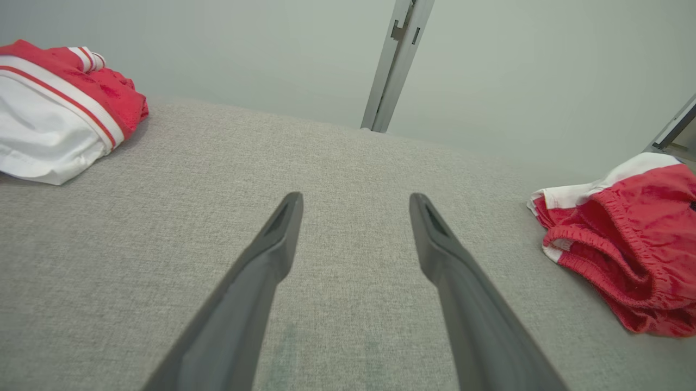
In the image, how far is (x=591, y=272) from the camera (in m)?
0.23

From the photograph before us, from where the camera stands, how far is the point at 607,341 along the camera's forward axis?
0.637ft

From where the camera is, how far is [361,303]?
0.17 meters

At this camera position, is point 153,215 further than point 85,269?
Yes

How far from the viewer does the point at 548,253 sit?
253 millimetres

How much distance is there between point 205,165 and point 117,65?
1.769 feet

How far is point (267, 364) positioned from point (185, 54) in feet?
2.10

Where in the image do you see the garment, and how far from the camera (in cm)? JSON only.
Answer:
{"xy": [625, 245], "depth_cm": 21.6}

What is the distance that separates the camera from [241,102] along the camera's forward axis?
0.63 meters

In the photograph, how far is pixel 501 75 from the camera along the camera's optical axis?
66.1 centimetres

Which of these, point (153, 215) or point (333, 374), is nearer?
point (333, 374)

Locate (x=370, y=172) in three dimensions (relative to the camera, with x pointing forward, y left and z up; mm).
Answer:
(293, -25, 16)

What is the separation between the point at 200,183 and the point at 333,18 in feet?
1.60

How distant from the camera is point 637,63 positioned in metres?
0.67

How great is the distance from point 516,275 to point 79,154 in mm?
374

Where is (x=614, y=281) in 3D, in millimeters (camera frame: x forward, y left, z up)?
(220, -233, -83)

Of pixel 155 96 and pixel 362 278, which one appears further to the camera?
pixel 155 96

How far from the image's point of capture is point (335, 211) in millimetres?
232
